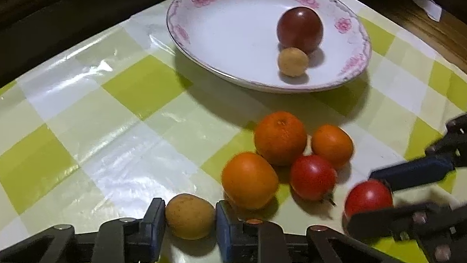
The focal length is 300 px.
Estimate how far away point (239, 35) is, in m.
0.27
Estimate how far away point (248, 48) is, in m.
0.26
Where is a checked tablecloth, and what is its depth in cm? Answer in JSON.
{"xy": [36, 155], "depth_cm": 19.8}
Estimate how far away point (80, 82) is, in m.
0.24
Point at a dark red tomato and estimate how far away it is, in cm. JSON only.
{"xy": [300, 29], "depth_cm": 22.6}
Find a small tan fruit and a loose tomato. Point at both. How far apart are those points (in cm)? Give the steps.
Small tan fruit: pixel (190, 216), depth ≈ 14.4 cm
Loose tomato: pixel (313, 177), depth ≈ 16.3 cm
Offset across the image ≈ 7.3 cm
Depth offset = 16.3 − 14.4 = 1.9 cm
Total distance = √(offset across the image² + depth offset²) = √(7.3² + 1.9²) = 7.5 cm
